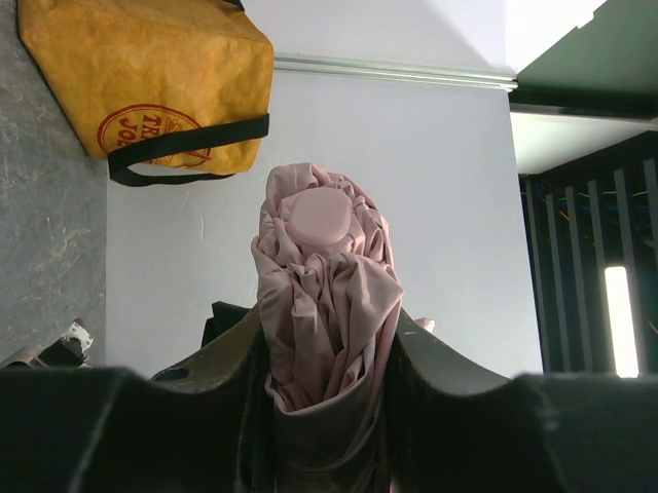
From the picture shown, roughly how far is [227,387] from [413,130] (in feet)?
3.099

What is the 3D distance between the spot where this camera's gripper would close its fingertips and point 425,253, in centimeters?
78.7

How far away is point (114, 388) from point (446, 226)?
93.5cm

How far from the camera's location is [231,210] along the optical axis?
81.9 cm

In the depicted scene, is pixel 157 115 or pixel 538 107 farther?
pixel 538 107

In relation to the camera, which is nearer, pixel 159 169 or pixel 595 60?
pixel 159 169

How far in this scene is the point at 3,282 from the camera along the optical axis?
39.5 centimetres

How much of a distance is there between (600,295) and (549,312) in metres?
0.328

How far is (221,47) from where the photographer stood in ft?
1.855

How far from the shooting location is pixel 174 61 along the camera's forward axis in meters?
0.531

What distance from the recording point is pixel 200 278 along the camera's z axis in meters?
0.788

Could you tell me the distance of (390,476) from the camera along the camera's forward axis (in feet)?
0.338

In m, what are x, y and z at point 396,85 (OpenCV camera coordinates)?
(0.144, -0.382, 0.945)

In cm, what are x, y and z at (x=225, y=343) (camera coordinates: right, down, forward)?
(-2.6, 2.3, 9.5)

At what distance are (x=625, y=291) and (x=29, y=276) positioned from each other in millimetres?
2287

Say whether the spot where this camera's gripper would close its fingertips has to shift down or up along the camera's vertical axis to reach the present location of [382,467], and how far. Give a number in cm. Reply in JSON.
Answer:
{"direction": "down", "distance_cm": 3.5}

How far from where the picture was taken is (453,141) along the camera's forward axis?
0.963 metres

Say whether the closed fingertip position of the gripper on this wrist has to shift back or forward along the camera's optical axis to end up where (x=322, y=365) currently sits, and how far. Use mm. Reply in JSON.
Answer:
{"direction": "back", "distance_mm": 58}

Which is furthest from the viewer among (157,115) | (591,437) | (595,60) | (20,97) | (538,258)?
(538,258)

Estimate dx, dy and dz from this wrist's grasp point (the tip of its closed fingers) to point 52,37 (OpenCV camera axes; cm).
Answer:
(-31.6, -25.6, 30.0)

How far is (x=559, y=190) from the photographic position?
2273 millimetres

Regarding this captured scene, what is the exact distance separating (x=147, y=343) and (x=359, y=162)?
22.38 inches

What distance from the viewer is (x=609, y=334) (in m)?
2.036

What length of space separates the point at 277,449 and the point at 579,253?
2.493 meters

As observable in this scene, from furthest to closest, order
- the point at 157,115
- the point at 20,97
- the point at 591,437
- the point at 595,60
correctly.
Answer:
the point at 595,60, the point at 157,115, the point at 20,97, the point at 591,437

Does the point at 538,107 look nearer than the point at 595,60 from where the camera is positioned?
No

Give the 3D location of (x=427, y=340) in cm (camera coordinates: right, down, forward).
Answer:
(2.2, 2.2, 9.5)
